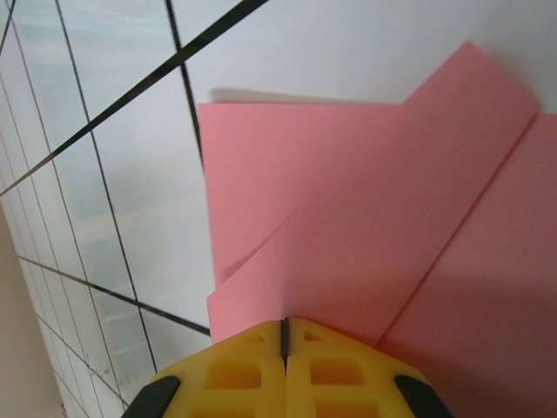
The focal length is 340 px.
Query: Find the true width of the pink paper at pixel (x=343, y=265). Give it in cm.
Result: Just about 2.7 cm.
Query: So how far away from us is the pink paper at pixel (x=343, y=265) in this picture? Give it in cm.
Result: I'd say 7.8 cm.
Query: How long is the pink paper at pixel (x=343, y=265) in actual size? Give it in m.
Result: Around 0.069 m, longest side.
